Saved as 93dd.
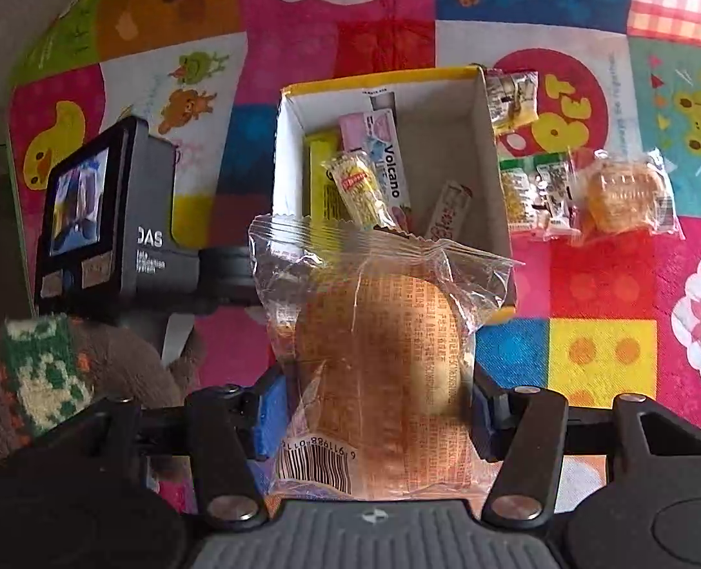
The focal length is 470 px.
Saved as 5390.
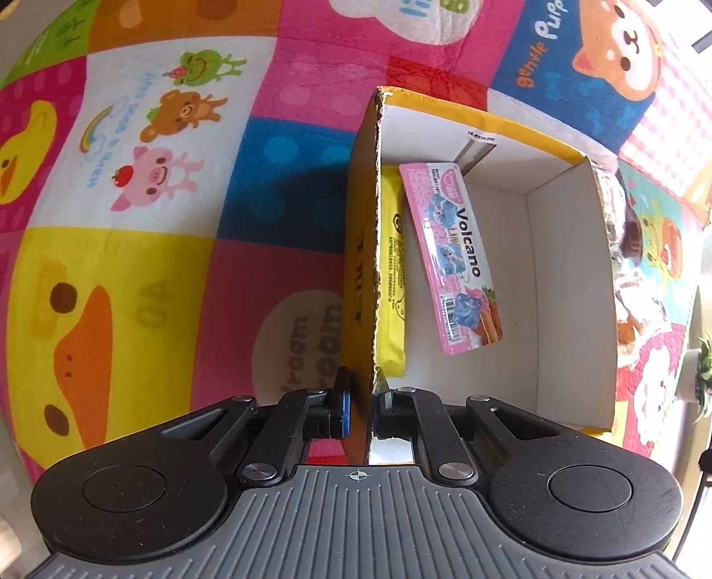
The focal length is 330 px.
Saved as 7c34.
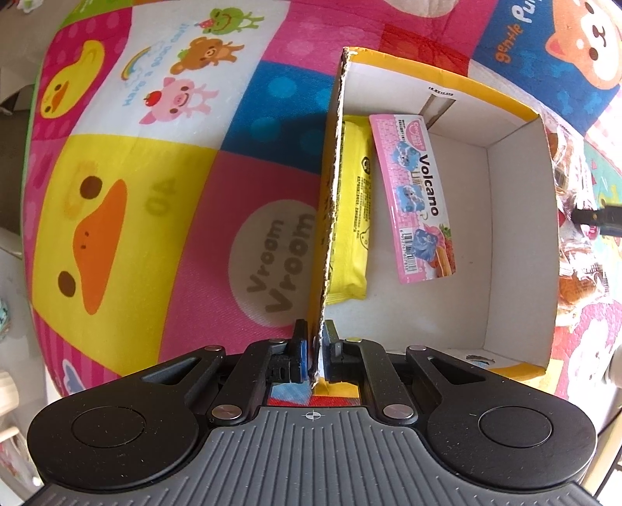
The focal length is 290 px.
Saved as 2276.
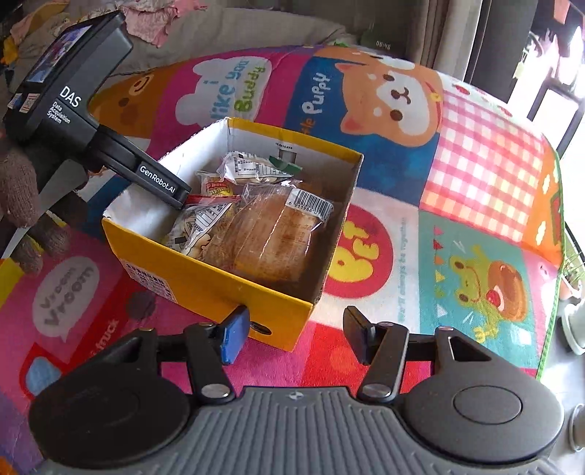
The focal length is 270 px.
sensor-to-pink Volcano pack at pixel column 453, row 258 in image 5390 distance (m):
0.20
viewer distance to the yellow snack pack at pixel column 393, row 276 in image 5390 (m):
0.19
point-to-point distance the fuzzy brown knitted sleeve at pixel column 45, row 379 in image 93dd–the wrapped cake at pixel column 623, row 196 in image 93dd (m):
0.40
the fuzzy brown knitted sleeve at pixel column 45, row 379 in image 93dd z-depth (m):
0.17
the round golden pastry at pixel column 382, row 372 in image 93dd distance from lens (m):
0.12
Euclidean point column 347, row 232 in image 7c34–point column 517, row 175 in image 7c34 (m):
0.14
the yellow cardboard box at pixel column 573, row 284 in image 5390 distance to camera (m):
0.19
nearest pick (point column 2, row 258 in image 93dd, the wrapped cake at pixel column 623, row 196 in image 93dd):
wrapped cake at pixel column 623, row 196 in image 93dd
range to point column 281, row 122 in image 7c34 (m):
0.21
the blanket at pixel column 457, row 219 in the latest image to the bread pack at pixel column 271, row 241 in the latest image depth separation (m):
0.16
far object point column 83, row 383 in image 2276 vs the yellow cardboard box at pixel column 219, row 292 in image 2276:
yellow cardboard box at pixel column 219, row 292 in image 2276
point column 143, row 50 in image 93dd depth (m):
0.48
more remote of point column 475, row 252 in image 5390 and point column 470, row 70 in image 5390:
point column 470, row 70 in image 5390
